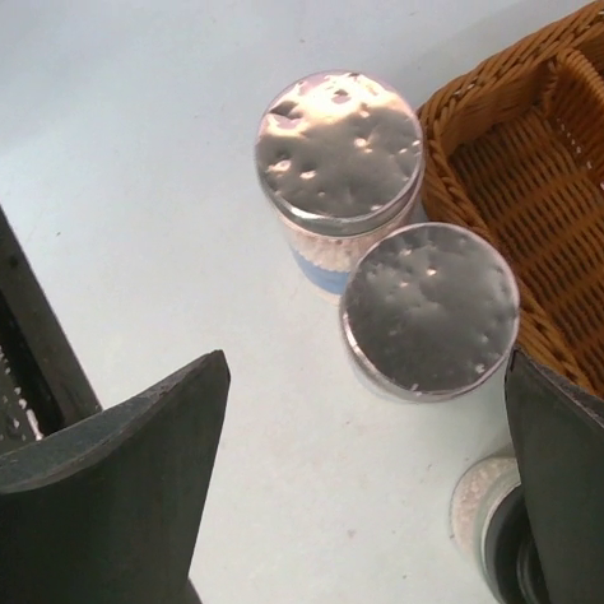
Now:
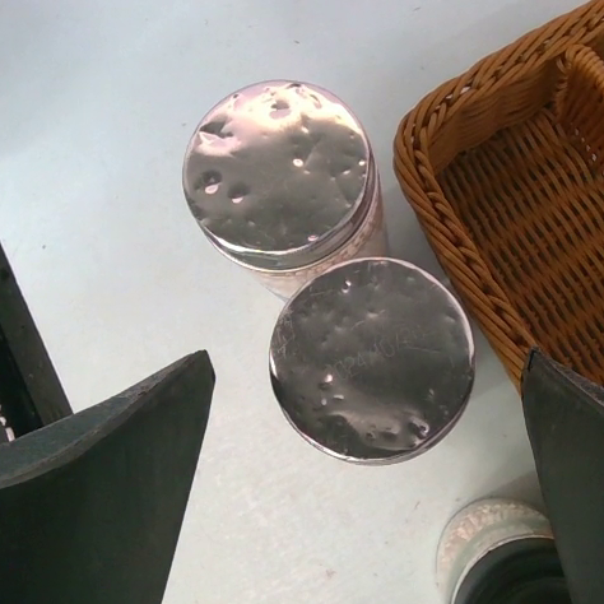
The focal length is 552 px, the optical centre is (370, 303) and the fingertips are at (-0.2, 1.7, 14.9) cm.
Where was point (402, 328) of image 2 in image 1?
[458, 282]
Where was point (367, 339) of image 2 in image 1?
[428, 292]
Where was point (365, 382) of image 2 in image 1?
[428, 329]
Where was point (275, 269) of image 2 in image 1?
[339, 235]
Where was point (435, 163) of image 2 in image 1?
[441, 153]
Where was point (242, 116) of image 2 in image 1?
[308, 101]
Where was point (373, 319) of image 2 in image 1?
[433, 275]
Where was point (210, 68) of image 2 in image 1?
[219, 63]
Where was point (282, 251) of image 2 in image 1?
[349, 218]
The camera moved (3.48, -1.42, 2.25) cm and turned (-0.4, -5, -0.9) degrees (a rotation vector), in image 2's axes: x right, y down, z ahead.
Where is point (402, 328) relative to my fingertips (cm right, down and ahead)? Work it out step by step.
Same point in image 1: (458, 282)
Lens distortion: small
With the camera's turn undone = (458, 282) rotated by (0.4, 5, 0.9) degrees = (509, 280)
Parallax in x = 509 - 402 = 107 px
Pixels from centre = 509 - 370 = 139 px
Depth = (focal length * move right - pixels from centre * move ahead) / parallax = (552 * 3.48 - 139 * 2.25) / 107 = (1920.96 - 312.75) / 107 = 1608.21 / 107 = 15.0 cm
Right of the camera = (x - centre x) * depth / focal length = (402 - 370) * 15.0 / 552 = 0.9 cm
Down from the camera = (y - centre y) * depth / focal length = (328 - 303) * 15.0 / 552 = 0.7 cm
From the fingertips = (right, down, depth) - fingertips = (0.9, 0.7, 15.0) - (-0.2, 1.7, 14.9) = (1.1, -1.0, 0.1) cm
Is that point where the fingertips would close? maybe
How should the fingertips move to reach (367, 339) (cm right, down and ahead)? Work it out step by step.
Same point in image 1: (428, 292)
Lens distortion: small
With the camera's turn undone = (428, 292) rotated by (0.4, 5, 0.9) degrees = (477, 289)
Parallax in x = 477 - 367 = 110 px
Pixels from centre = 477 - 370 = 107 px
Depth = (focal length * move right - pixels from centre * move ahead) / parallax = (552 * 3.48 - 107 * 2.25) / 110 = (1920.96 - 240.75) / 110 = 1680.21 / 110 = 15.3 cm
Right of the camera = (x - centre x) * depth / focal length = (367 - 370) * 15.3 / 552 = -0.1 cm
Down from the camera = (y - centre y) * depth / focal length = (339 - 303) * 15.3 / 552 = 1.0 cm
From the fingertips = (right, down, depth) - fingertips = (-0.1, 1.0, 15.3) - (-0.2, 1.7, 14.9) = (0.1, -0.7, 0.4) cm
Is that point where the fingertips would close? maybe
